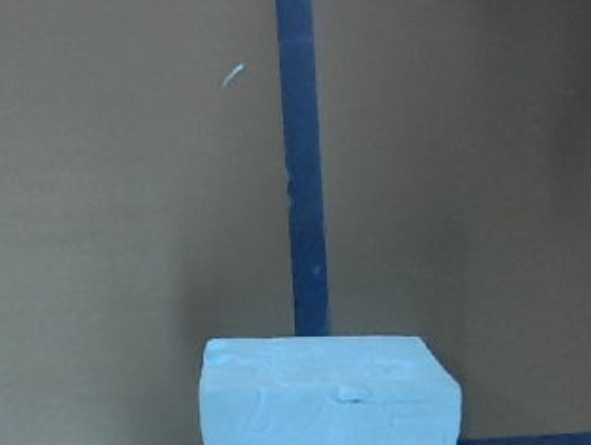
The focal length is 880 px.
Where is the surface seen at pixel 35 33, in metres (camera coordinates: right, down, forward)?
(-0.072, -0.052, 0.245)

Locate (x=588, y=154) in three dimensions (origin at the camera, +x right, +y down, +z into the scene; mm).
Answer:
(81, -18, 255)

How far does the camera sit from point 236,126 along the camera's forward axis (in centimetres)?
25.0

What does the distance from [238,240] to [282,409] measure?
0.07m

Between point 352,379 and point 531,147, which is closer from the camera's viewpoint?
point 352,379

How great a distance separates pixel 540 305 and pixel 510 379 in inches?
0.91

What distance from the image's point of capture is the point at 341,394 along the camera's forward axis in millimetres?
196

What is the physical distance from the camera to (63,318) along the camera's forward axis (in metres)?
0.25

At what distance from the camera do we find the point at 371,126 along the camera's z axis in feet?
0.82

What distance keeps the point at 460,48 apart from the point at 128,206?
10.2 cm

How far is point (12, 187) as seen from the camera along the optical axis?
248 mm

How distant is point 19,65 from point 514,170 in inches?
5.56

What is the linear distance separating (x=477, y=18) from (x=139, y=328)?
128 millimetres

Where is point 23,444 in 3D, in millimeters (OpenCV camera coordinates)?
(-81, 66, 253)

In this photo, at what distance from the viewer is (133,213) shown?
0.820 feet

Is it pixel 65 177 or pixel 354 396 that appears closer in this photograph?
pixel 354 396

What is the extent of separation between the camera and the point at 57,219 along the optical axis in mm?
249

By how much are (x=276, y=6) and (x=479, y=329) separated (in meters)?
0.11

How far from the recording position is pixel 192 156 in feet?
0.82

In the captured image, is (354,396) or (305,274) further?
(305,274)

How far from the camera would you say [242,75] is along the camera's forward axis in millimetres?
248
